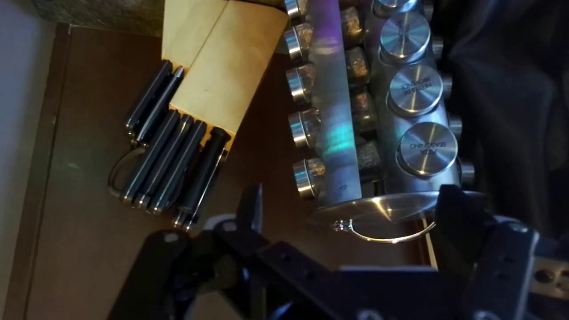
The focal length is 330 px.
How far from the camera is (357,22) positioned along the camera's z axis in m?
0.370

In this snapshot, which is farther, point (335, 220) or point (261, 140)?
point (261, 140)

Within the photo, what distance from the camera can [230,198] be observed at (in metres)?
0.489

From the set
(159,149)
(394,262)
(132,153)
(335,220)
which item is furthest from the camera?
(394,262)

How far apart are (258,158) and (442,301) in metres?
0.446

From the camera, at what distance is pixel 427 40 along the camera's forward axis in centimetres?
29.9

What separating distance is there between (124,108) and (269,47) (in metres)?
0.238

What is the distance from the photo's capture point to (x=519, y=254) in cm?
9.4

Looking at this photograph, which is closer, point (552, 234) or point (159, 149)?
point (552, 234)

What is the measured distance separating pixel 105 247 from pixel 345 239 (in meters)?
0.335

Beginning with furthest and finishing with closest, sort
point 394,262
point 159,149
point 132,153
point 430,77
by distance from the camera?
point 394,262
point 132,153
point 159,149
point 430,77

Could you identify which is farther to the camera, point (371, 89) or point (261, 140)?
point (261, 140)

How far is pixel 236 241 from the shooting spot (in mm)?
107

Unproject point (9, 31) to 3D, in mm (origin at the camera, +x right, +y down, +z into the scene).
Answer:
(-427, -200, 502)

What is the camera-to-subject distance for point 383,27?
0.321m

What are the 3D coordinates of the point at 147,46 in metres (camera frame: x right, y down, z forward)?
(-0.232, -0.192, 0.544)

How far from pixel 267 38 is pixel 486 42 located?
11.10 inches

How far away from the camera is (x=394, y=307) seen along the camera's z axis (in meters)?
0.082

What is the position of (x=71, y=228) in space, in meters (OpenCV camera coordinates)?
(-0.281, 0.088, 0.426)

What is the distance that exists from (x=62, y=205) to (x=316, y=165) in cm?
34.6

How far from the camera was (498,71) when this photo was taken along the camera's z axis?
1.209 feet

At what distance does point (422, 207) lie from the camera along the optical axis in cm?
28.3

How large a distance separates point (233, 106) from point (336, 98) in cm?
14.8
